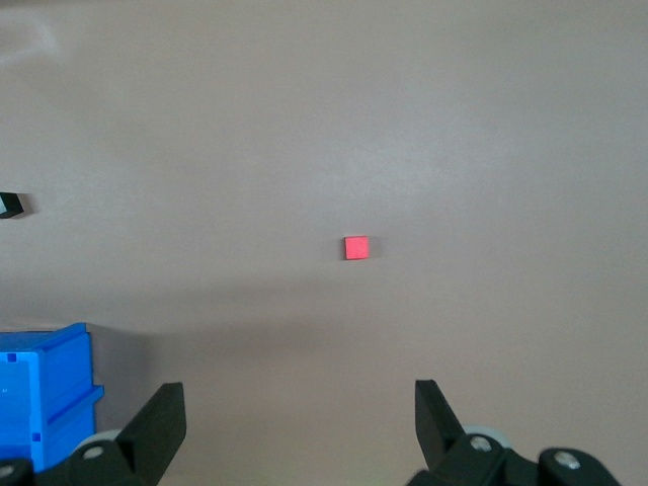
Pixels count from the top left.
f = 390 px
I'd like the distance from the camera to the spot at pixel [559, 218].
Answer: 65.7cm, roughly.
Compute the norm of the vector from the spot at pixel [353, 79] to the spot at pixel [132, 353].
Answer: Looks like 61.5cm.
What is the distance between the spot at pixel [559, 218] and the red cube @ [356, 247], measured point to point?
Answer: It's about 34.8cm.
